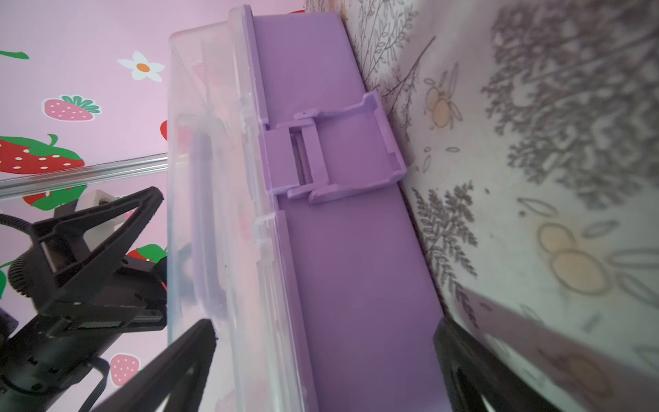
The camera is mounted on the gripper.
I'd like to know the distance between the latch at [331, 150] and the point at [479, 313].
0.093 m

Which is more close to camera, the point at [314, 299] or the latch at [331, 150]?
the point at [314, 299]

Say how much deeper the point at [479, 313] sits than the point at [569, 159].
0.037 m

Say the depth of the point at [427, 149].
0.101 m

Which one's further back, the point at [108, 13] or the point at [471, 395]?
the point at [108, 13]

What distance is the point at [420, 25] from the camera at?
0.090 m

